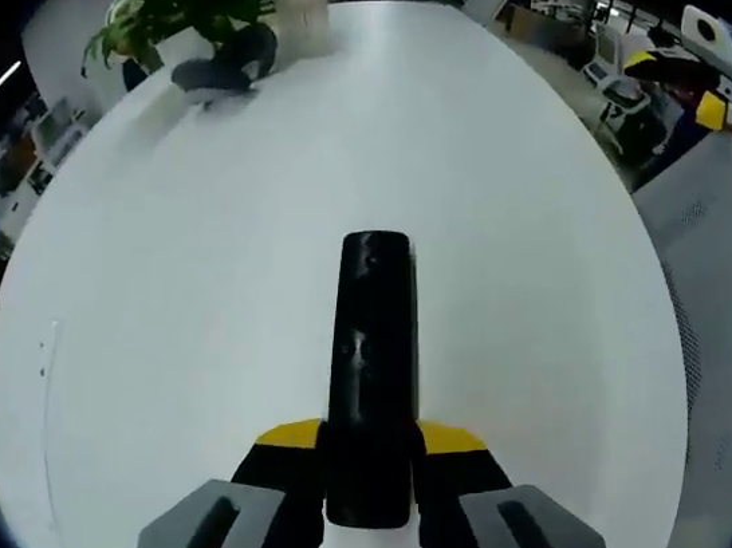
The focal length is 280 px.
closest to lens, the spot at pixel (406, 267) or the spot at pixel (288, 248):
spot at pixel (406, 267)
the spot at pixel (452, 269) z distance from camera (inches):
6.6
the spot at pixel (416, 330) / the spot at pixel (452, 269) distance (inches):
1.8
measured distance the spot at pixel (288, 248) to the spot at pixel (406, 267) (inches):
3.1
